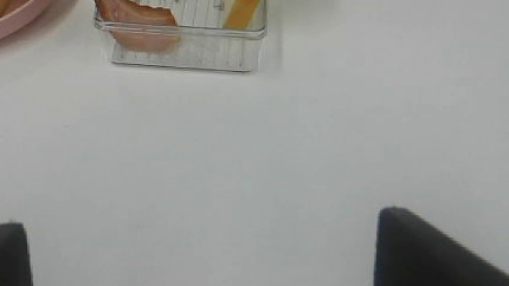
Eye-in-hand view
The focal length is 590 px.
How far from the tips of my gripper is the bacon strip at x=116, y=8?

Distance is 0.357 metres.

